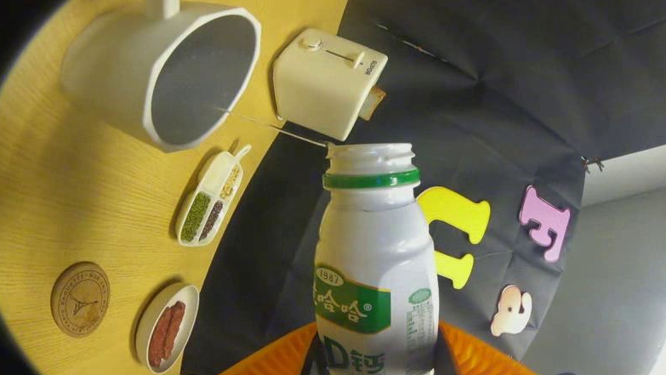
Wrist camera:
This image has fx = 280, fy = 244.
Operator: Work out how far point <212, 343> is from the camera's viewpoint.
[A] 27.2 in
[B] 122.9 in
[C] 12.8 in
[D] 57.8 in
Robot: A
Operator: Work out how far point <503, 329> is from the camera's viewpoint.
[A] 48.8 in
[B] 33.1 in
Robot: B
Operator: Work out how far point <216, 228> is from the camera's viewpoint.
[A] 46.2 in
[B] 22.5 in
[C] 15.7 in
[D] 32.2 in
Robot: B
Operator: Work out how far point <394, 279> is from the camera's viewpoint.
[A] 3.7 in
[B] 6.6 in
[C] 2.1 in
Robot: A
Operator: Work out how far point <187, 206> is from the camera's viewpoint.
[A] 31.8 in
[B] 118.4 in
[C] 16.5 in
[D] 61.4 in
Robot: C
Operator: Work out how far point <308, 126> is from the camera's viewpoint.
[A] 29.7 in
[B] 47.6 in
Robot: A
